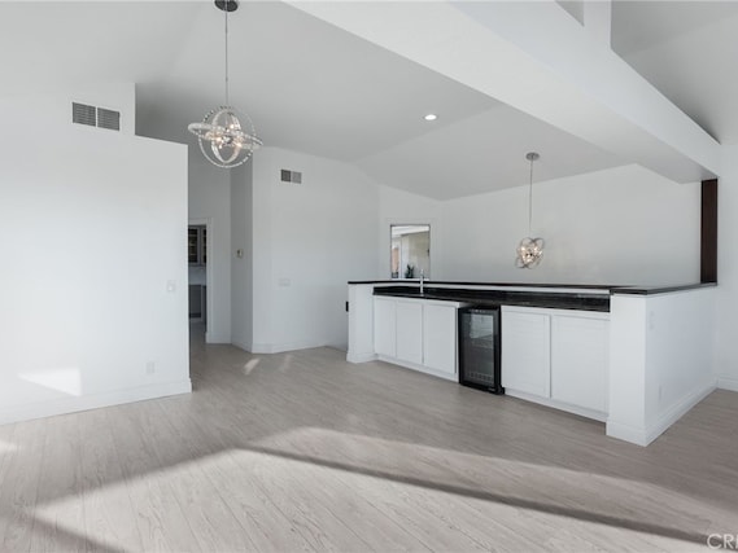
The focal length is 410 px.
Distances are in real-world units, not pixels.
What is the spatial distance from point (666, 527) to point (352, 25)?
111 inches

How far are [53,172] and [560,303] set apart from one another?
463cm

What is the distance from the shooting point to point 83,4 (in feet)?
8.51

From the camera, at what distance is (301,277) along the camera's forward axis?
650 cm

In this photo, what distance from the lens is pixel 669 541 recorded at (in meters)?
1.94

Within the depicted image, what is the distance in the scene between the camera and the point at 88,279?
367 cm

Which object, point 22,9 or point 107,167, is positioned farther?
point 107,167

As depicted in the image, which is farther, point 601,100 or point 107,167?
point 107,167

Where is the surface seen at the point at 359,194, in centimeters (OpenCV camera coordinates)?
(-16, -146, 726)

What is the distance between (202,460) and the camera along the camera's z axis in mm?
2727

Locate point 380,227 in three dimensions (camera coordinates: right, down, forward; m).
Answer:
(0.22, -0.92, 7.58)

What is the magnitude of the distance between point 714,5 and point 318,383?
4.68 m

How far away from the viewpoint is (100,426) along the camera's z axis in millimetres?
3288

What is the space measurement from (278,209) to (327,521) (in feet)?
16.0

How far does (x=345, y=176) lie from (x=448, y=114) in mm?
2497

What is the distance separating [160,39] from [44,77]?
39.1 inches

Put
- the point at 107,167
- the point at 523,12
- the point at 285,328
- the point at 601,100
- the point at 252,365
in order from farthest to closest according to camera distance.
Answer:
the point at 285,328, the point at 252,365, the point at 107,167, the point at 601,100, the point at 523,12

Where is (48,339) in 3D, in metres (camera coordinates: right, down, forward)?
(-2.77, 0.55, 3.49)

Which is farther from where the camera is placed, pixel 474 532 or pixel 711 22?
pixel 711 22

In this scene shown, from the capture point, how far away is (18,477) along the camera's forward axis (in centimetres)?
249

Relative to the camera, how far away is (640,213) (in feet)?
17.0

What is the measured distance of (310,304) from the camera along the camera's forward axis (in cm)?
659

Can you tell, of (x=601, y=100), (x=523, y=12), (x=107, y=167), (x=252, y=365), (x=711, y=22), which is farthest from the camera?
(x=252, y=365)
